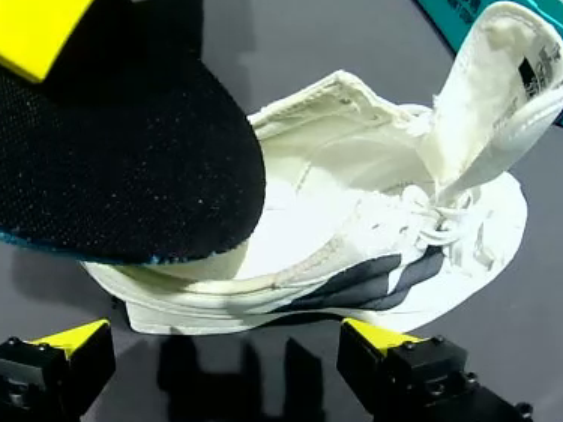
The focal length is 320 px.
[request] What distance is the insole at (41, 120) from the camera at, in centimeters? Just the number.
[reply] 4.5
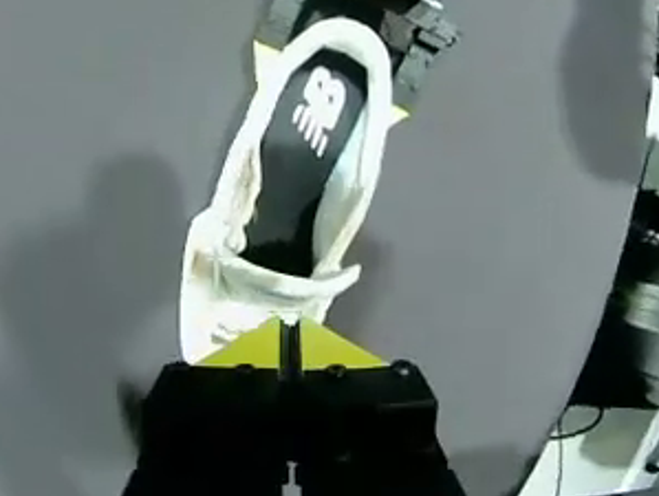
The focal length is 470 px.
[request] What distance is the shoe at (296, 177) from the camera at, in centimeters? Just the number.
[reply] 33.2
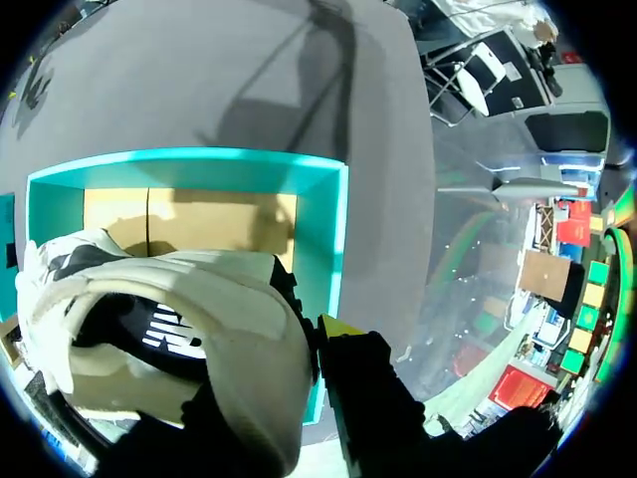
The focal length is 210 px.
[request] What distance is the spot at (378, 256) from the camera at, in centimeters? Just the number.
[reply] 34.7
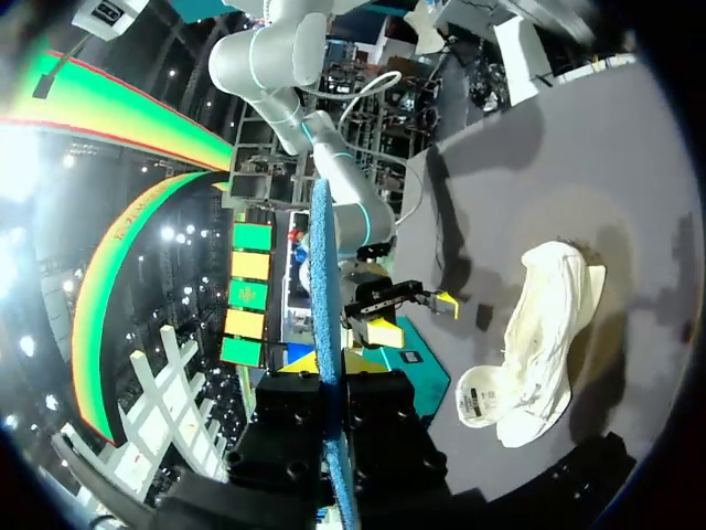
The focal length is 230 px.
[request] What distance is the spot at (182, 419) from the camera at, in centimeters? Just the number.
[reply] 370.0
